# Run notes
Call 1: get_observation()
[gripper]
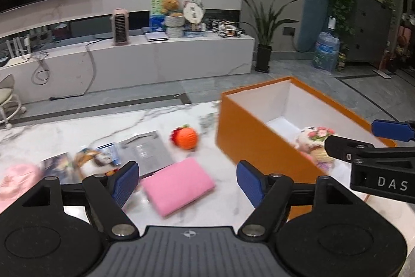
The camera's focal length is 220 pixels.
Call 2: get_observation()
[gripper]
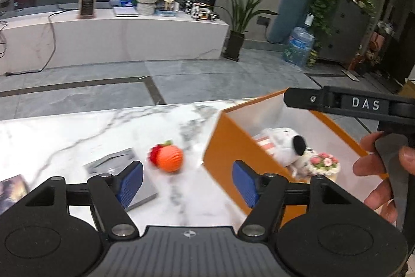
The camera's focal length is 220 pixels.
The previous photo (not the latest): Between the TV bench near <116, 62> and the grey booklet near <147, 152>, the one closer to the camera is the grey booklet.
